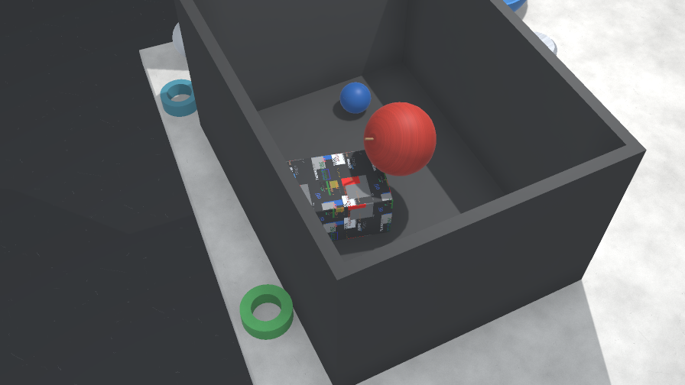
Q: Report the depth value at the ball near (355, 98). Report lengths in cm.
A: 95.0 centimetres
Q: Report the depth value at the box near (345, 193). Report lengths in cm.
A: 82.3 centimetres
Q: Report the depth value at the surface at (396, 86). Report lengths in cm.
A: 101.0 centimetres
